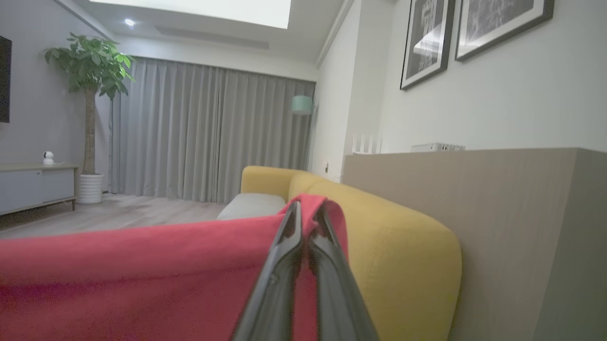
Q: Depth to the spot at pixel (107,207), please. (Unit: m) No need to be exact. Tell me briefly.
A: The spot at pixel (107,207) has a depth from the camera of 2.70 m.
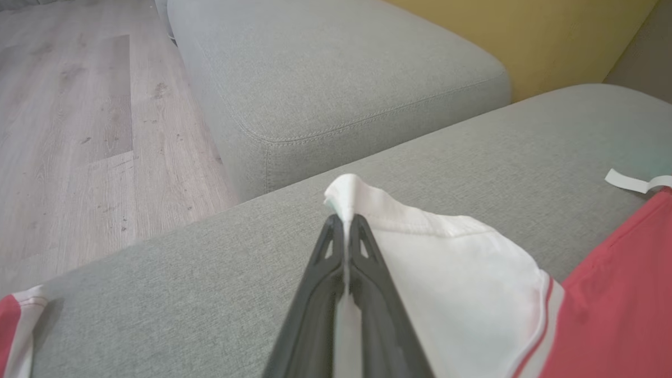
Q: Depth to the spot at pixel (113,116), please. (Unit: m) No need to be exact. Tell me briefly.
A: The spot at pixel (113,116) has a depth from the camera of 1.02 m.
